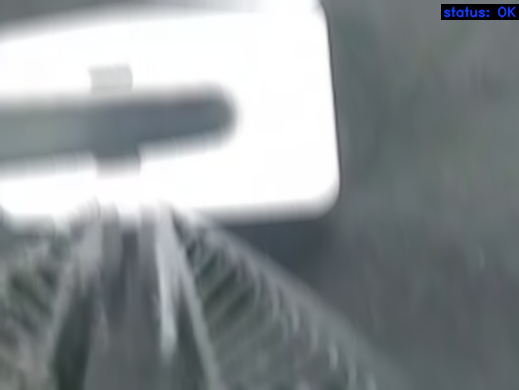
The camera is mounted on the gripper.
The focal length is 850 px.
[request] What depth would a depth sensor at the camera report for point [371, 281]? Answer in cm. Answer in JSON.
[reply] {"result_cm": 14.3}
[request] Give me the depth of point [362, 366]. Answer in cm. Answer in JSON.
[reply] {"result_cm": 9.8}
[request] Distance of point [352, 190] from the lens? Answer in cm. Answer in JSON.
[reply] {"result_cm": 14.0}
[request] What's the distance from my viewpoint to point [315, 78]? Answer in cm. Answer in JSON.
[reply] {"result_cm": 12.9}
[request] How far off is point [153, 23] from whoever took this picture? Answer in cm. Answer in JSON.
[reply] {"result_cm": 12.9}
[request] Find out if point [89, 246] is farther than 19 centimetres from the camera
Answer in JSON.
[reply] {"result": false}
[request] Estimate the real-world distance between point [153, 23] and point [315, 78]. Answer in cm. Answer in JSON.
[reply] {"result_cm": 2.6}
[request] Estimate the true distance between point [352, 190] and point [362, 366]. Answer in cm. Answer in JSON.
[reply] {"result_cm": 4.7}
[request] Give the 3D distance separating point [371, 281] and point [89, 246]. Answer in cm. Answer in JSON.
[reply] {"result_cm": 4.9}
